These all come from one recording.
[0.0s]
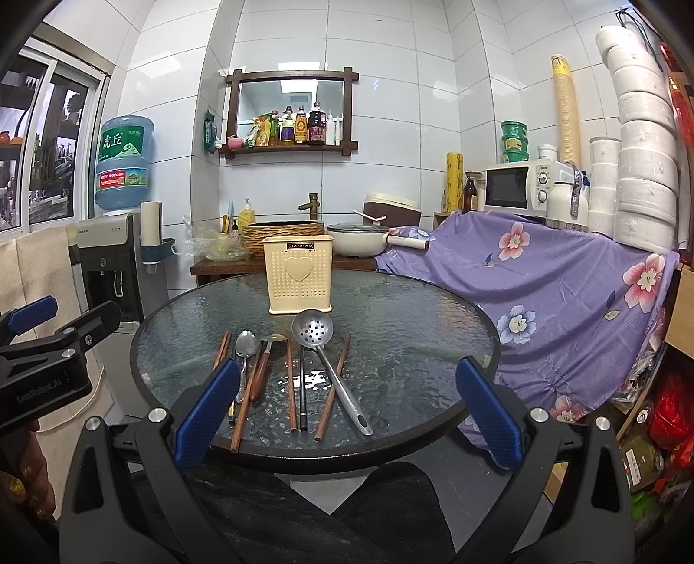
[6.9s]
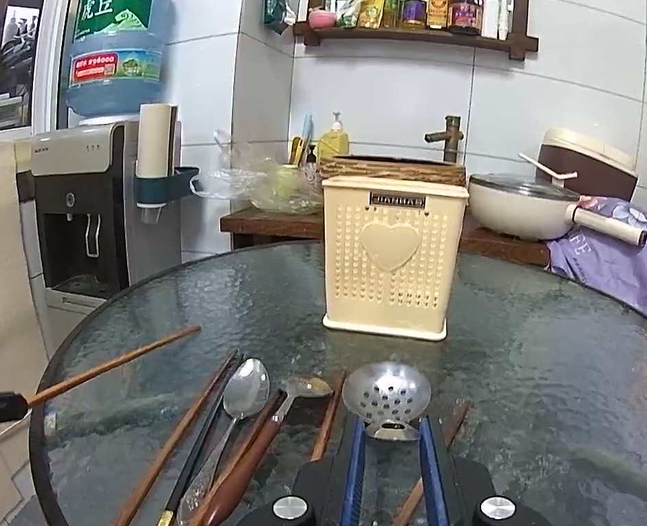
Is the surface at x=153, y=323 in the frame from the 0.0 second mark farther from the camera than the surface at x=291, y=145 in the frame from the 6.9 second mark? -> No.
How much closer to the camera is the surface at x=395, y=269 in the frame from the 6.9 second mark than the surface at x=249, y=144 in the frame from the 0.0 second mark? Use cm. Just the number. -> 80.8
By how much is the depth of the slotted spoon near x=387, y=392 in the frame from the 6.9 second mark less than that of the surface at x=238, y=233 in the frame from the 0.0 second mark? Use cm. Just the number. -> 99.8
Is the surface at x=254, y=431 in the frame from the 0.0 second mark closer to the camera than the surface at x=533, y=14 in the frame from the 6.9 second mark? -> Yes.
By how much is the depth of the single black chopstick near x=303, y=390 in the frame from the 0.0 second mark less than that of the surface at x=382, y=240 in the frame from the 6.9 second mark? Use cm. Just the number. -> 10.9
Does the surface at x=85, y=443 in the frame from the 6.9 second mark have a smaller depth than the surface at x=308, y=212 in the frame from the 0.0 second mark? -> Yes.
